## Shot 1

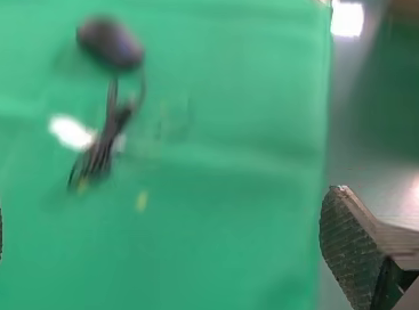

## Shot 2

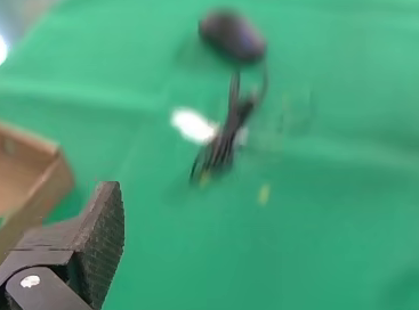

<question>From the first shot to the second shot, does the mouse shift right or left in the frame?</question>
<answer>right</answer>
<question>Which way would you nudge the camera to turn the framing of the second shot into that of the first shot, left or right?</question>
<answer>right</answer>
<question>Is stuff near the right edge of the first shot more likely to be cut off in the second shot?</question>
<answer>yes</answer>
